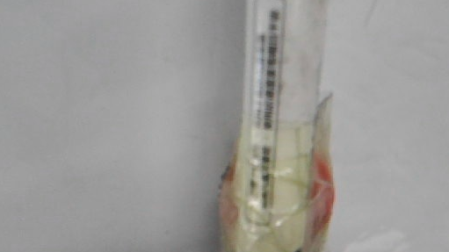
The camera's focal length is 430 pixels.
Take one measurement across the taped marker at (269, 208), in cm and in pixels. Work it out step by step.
Actual span: about 2.7 cm
Opposite edges: (220, 208), (332, 208)
Span in the image = 332 - 220 = 112 px
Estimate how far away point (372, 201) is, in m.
0.150
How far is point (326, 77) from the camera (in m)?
0.125
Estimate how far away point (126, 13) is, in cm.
10.8
